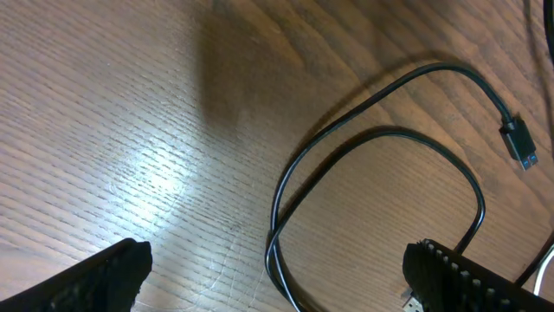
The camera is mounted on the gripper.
How far forward until the jaws are level with the black plug at 514,131? Roughly is fine.
approx. 11 cm

Is the target, the black plug at 514,131, left or right of where the fingers are?
right

